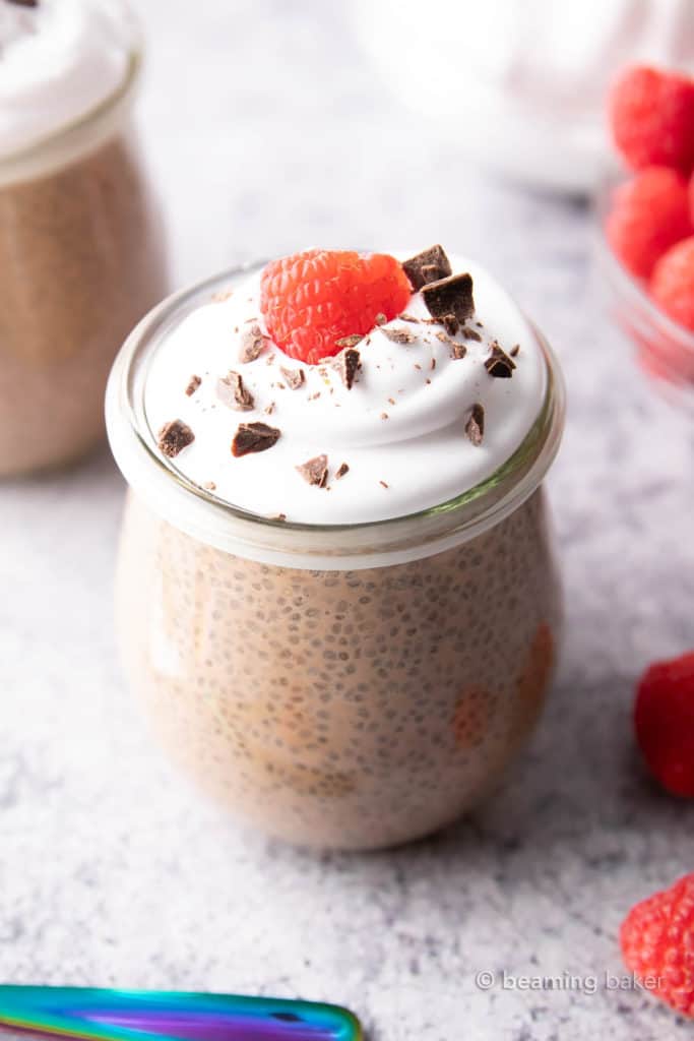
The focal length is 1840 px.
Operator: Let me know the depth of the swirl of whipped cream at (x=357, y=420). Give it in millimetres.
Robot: Around 278 mm.
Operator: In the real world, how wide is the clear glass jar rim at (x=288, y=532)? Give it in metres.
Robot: Around 0.063 m.
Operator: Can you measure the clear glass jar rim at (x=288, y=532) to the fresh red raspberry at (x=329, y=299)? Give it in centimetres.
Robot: Around 3.9 cm.
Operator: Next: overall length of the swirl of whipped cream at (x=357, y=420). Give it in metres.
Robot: Around 0.061 m.
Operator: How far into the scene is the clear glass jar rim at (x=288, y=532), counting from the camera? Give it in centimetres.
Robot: Around 27.3 cm.
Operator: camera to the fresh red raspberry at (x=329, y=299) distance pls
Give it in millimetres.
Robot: Around 286 mm.
